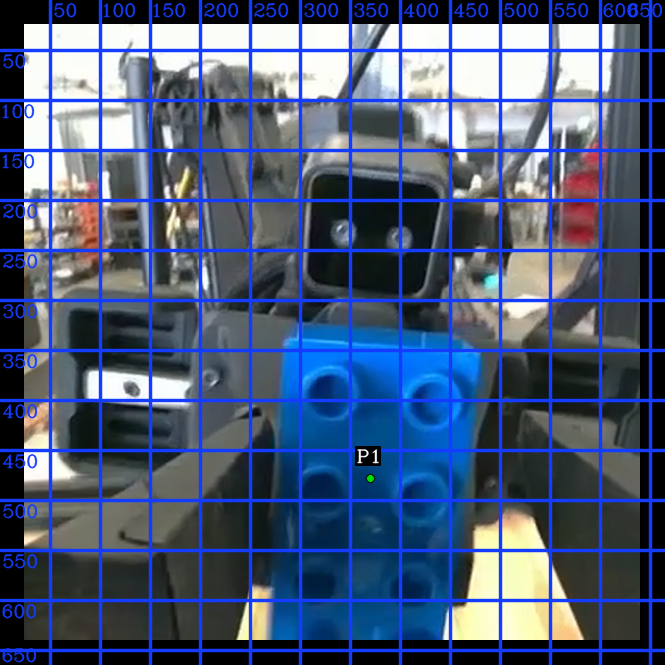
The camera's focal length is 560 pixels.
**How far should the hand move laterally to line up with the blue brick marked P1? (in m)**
left by 0.006m

